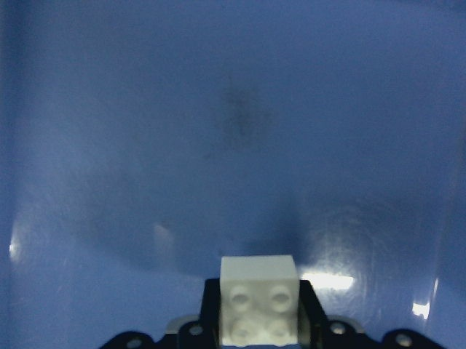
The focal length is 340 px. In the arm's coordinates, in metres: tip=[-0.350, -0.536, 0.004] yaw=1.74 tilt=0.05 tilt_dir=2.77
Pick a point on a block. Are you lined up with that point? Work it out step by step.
Block: at (259, 285)
Where the gripper would land: (261, 296)
Gap right in the picture ≈ -0.002 m
Gap up in the picture ≈ 0.016 m
Picture right, in the arm's axes = (cos(yaw), sin(yaw)) = (cos(1.74), sin(1.74)) = (-0.168, 0.986)
Picture up, in the arm's axes = (-sin(yaw), cos(yaw)) = (-0.986, -0.168)
Move = gap right · picture right + gap up · picture up = -0.002 · (-0.168, 0.986) + 0.016 · (-0.986, -0.168) = (-0.015, -0.005) m
Target = tip + move = (-0.350, -0.536) + (-0.015, -0.005) = (-0.365, -0.541) m
Length of the move = √((-0.015)² + (-0.005)²) = 0.016 m
Lined up (within 0.02 m)? 0.016 < 0.02, so yes
